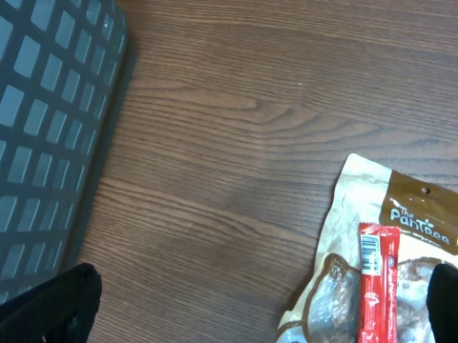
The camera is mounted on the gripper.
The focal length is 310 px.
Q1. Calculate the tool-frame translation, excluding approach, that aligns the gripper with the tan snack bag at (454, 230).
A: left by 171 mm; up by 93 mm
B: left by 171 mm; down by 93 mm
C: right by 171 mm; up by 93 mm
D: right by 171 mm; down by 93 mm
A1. D: right by 171 mm; down by 93 mm

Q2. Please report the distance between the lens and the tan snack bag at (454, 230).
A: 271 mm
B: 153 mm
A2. A: 271 mm

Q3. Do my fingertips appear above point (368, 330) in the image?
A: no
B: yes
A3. B: yes

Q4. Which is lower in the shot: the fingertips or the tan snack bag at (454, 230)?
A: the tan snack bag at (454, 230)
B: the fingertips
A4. B: the fingertips

